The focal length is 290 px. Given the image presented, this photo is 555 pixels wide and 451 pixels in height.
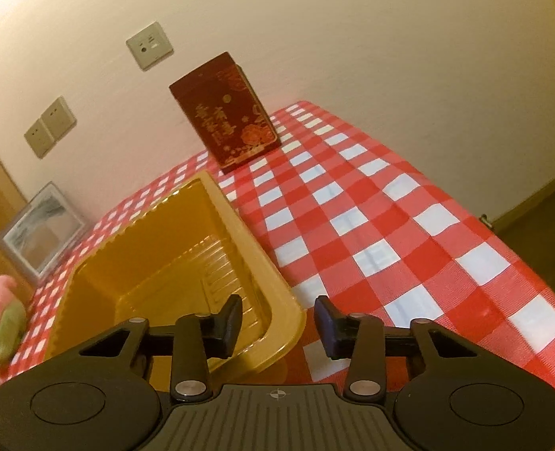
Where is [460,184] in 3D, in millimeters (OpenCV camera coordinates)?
(582, -133, 816)

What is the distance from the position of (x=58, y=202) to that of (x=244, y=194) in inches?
21.69

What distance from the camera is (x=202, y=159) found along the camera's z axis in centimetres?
60.6

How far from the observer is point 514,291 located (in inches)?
4.82

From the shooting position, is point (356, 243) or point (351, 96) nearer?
point (356, 243)

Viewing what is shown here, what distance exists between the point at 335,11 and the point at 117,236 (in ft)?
2.053

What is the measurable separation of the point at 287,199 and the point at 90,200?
62.2 centimetres

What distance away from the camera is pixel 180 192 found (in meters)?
0.316

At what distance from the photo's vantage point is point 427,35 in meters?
0.572

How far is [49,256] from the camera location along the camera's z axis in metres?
0.556

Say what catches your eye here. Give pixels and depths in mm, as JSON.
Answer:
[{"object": "dark red box", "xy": [226, 114], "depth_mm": 412}]

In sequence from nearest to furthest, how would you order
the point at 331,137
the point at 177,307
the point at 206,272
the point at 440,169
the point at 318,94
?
the point at 177,307, the point at 206,272, the point at 331,137, the point at 318,94, the point at 440,169

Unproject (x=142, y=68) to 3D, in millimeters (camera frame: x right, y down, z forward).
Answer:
(-297, -348, 544)

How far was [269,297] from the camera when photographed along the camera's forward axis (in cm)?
11.5

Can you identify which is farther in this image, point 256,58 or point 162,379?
point 256,58

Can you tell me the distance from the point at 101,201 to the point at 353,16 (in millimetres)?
770

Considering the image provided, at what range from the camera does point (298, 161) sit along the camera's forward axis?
37.9cm

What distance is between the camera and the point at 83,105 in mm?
555
